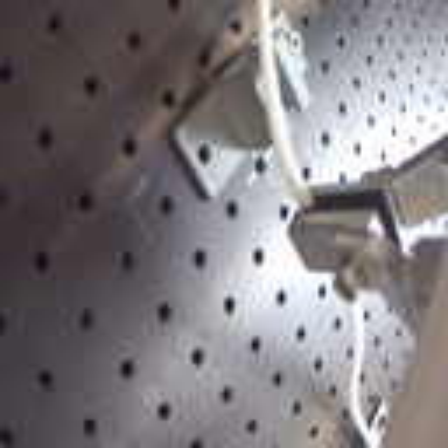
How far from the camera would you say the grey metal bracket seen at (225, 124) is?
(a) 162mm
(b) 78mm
a
